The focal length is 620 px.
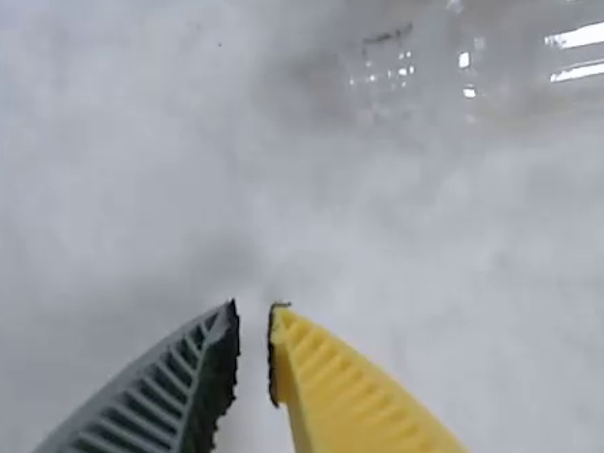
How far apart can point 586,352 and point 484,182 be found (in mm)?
45

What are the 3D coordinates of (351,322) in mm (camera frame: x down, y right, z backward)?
(22, 12, -144)

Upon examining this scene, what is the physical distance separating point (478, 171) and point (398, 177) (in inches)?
0.76

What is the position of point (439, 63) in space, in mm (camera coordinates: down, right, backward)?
(-41, 34, -156)

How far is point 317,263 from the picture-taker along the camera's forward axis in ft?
0.484

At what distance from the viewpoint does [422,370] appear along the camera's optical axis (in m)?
0.142

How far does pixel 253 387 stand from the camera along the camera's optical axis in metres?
0.142

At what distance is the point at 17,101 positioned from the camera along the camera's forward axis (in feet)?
0.524

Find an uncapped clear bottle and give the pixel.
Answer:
(550, 36)

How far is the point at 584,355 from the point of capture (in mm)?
141

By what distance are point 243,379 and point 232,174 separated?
0.050m

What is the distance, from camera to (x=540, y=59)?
15.5 cm

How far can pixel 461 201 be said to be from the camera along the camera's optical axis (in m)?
0.149

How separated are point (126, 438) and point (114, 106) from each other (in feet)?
0.317

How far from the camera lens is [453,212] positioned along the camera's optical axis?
0.149 meters
